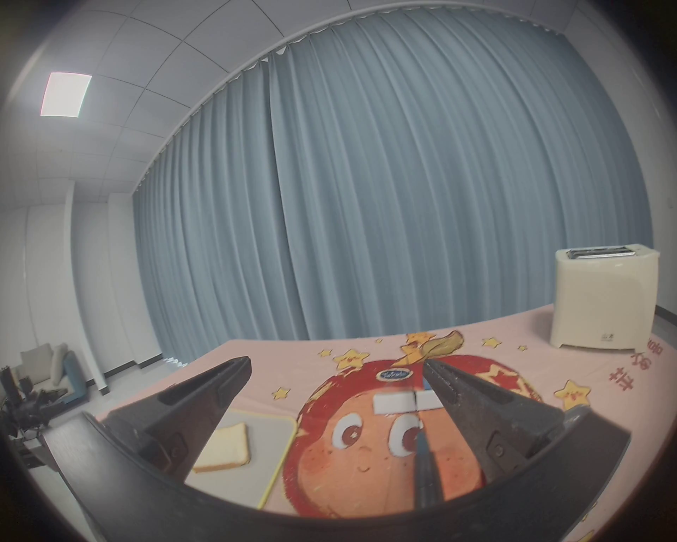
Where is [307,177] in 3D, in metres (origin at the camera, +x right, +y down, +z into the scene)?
(-0.180, -0.539, 0.984)

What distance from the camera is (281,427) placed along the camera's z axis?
22.2 centimetres

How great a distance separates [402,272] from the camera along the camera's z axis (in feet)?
2.97

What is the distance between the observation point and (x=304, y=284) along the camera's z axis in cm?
103.9

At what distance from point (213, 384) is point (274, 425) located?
0.26m

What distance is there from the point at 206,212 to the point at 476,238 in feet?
6.17

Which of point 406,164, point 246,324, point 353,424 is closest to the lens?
point 353,424

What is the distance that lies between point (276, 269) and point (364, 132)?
37.43 inches

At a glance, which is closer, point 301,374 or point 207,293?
point 301,374

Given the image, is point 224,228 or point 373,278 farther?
point 224,228

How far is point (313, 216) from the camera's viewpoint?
1.01 m

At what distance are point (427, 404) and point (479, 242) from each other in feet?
2.79

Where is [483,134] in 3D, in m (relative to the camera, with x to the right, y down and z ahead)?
(0.748, -0.705, 0.648)

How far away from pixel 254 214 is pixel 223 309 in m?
0.85

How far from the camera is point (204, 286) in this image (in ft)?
4.61

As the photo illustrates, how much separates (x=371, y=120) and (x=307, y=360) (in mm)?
1143

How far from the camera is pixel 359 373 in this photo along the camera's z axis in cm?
33.7

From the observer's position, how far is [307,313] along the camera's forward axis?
1051mm

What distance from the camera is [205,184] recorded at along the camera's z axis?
1253mm

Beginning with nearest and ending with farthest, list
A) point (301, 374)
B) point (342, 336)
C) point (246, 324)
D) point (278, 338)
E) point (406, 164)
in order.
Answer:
point (301, 374)
point (406, 164)
point (342, 336)
point (278, 338)
point (246, 324)

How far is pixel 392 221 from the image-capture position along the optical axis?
0.89 m

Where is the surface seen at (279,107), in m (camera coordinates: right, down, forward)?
(-0.394, -1.094, 0.937)

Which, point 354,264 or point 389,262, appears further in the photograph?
point 354,264
